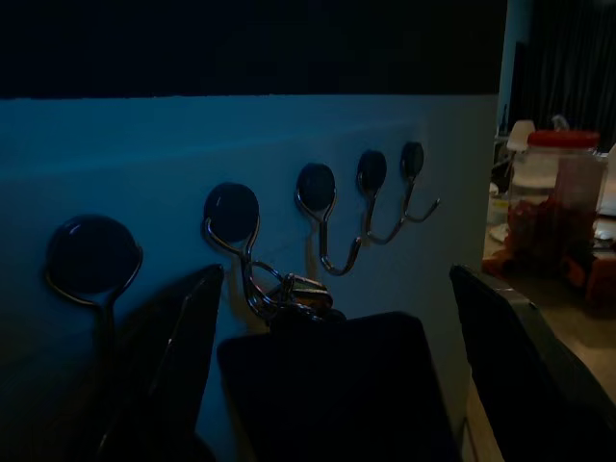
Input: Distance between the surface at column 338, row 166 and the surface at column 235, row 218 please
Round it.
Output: 6 centimeters
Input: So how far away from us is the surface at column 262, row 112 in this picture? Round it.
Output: 13 centimeters
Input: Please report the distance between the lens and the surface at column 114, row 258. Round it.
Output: 9 centimeters
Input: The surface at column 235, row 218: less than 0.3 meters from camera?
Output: yes
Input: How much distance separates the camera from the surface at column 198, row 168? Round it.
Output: 11 centimeters
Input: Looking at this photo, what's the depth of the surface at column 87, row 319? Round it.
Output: 9 centimeters
